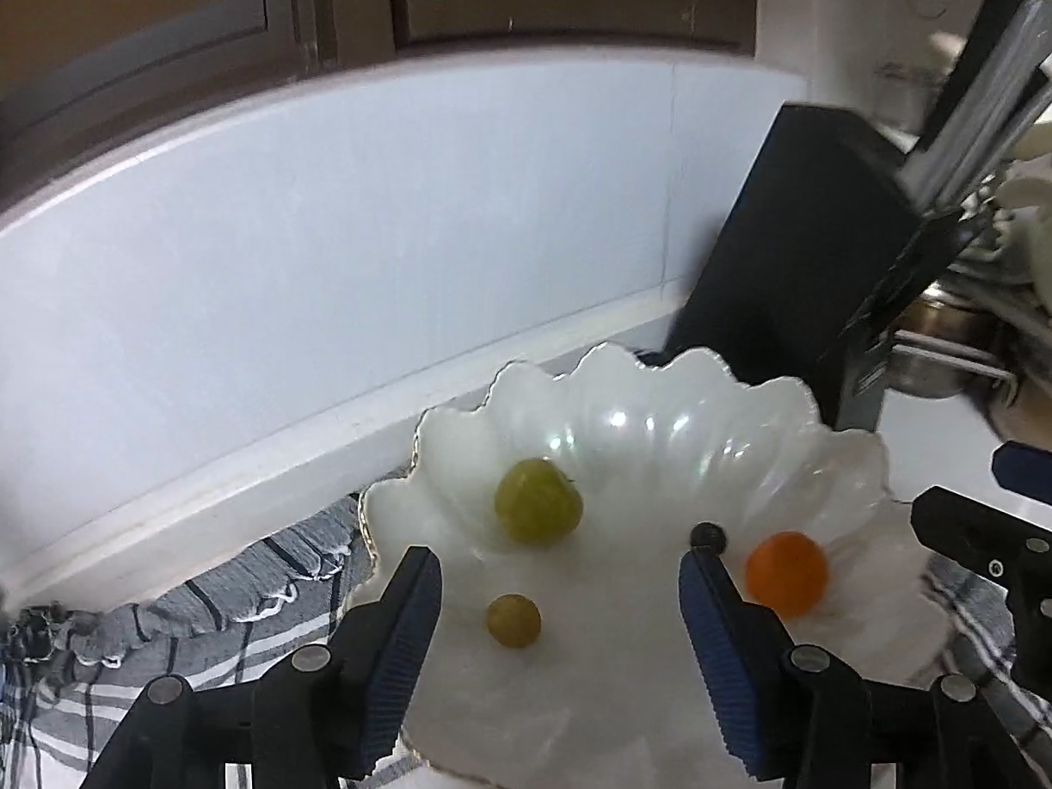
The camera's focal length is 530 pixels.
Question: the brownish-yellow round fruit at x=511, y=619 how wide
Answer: Close to 1.1 inches.

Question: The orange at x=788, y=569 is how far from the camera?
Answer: It's roughly 9.5 inches from the lens.

